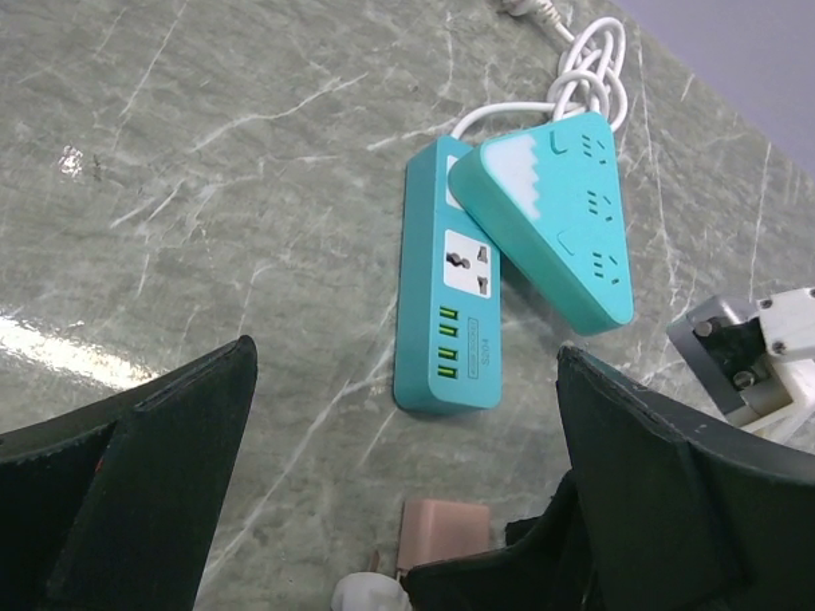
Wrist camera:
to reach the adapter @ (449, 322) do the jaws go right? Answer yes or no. yes
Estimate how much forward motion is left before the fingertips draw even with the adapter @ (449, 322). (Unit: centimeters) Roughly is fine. around 8 cm
